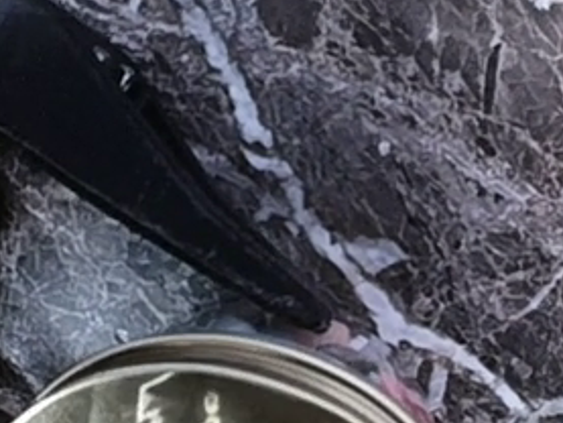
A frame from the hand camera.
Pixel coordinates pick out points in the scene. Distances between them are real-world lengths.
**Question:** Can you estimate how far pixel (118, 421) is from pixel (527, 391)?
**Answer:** 103 mm

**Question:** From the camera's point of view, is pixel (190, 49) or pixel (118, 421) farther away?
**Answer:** Pixel (190, 49)

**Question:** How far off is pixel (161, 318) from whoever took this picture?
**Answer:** 163 mm

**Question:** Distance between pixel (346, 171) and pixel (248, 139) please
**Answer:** 24 mm

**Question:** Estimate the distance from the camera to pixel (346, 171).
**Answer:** 158 mm

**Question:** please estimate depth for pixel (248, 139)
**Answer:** 161 mm

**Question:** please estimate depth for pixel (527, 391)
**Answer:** 154 mm

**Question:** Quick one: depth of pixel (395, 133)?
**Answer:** 157 mm

